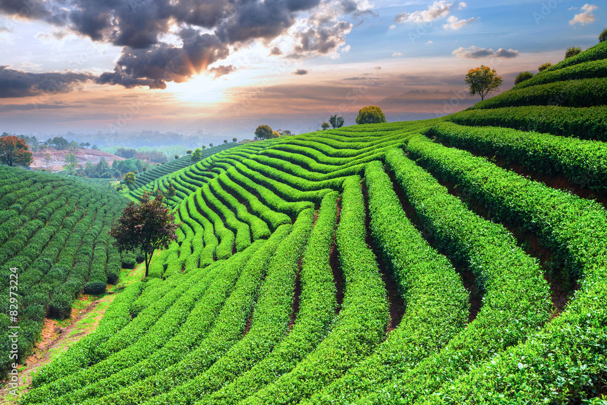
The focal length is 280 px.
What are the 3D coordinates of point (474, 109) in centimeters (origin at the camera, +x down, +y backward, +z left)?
(-1319, -3909, -2428)

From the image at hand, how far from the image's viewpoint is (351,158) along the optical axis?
4259 cm

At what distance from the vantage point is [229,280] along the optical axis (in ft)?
73.2

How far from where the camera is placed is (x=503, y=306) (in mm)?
10719

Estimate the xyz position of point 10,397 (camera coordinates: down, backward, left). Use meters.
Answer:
(11.24, -15.87, 16.92)

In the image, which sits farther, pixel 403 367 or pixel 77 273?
pixel 77 273

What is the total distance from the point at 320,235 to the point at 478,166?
13.3 metres

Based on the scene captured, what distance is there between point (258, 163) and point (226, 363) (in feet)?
168

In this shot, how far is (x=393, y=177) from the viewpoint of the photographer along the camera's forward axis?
99.2 feet

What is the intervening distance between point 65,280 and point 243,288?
26.8 m

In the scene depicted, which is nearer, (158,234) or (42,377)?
(42,377)

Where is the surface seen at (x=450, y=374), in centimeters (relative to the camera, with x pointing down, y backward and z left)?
(548, -878, -468)

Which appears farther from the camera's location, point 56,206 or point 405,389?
point 56,206

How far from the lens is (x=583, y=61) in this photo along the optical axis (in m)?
31.6

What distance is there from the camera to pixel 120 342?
1825 cm

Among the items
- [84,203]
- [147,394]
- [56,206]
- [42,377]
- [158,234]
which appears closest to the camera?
[147,394]

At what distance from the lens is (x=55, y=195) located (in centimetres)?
5503

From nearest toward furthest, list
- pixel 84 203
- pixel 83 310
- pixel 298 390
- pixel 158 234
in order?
1. pixel 298 390
2. pixel 83 310
3. pixel 158 234
4. pixel 84 203

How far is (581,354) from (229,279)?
20.3 m

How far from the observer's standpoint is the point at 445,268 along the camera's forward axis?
49.2ft

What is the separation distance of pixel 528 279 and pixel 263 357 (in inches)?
490

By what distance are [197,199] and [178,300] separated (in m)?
46.2

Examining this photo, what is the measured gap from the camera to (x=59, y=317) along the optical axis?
1036 inches
